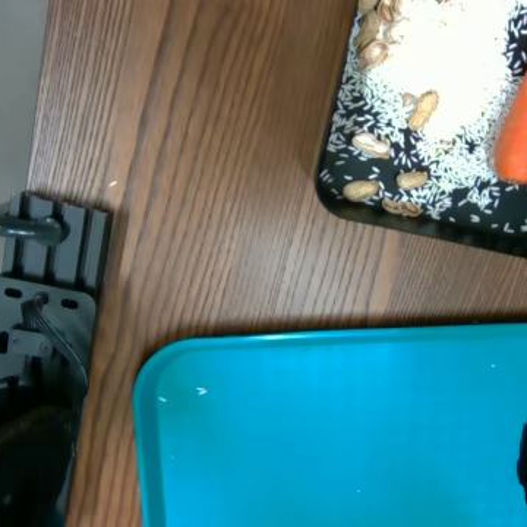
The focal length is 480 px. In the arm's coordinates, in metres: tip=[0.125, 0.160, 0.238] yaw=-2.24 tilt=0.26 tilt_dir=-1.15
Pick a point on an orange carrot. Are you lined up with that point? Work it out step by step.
Orange carrot: at (523, 138)
Spot straight below the gripper: (252, 232)
Error right in the picture: about 0.176 m
Error up in the picture: about 0.066 m
Picture right, in the arm's axes = (cos(yaw), sin(yaw)) = (cos(-2.24), sin(-2.24)) = (-0.620, -0.784)
Picture up, in the arm's axes = (-sin(yaw), cos(yaw)) = (0.784, -0.620)
Move = error right * picture right + error up * picture up = 0.176 * (-0.620, -0.784) + 0.066 * (0.784, -0.620) = (-0.057, -0.179) m
Target = tip + move = (0.125, 0.160) + (-0.057, -0.179) = (0.068, -0.019) m
Distance to move = sqrt((-0.057)^2 + (-0.179)^2) = 0.188 m
Lined up (within 0.02 m)? 0.188 >= 0.02, so no
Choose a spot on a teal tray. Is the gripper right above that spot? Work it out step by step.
Teal tray: at (338, 429)
Spot straight below the gripper: (252, 232)
Error right in the picture: about 0.065 m
Error up in the picture: about -0.159 m
Picture right, in the arm's axes = (cos(yaw), sin(yaw)) = (cos(-2.24), sin(-2.24)) = (-0.620, -0.784)
Picture up, in the arm's axes = (-sin(yaw), cos(yaw)) = (0.784, -0.620)
Move = error right * picture right + error up * picture up = 0.065 * (-0.620, -0.784) + (-0.159) * (0.784, -0.620) = (-0.165, 0.048) m
Target = tip + move = (0.125, 0.160) + (-0.165, 0.048) = (-0.040, 0.208) m
Distance to move = sqrt((-0.165)^2 + 0.048^2) = 0.172 m
Lined up (within 0.02 m)? 0.172 >= 0.02, so no
